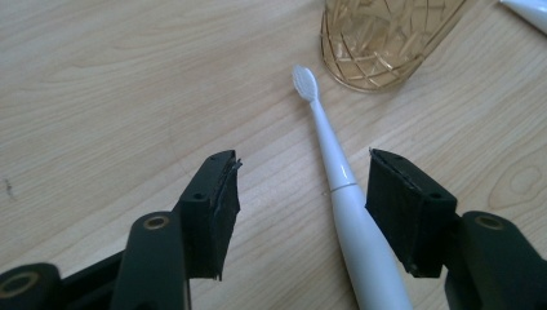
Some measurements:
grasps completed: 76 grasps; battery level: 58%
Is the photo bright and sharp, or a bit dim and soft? It is a bit dim and slightly soft, but the main things are still easy to make out.
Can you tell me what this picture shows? A white electric-style toothbrush lies on a light wood-grain surface between two black gripper jaws, with part of a gold-patterned see-through container and a white object near the top edge.
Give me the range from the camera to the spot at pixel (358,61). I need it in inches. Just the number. 6.8
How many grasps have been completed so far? 76 grasps
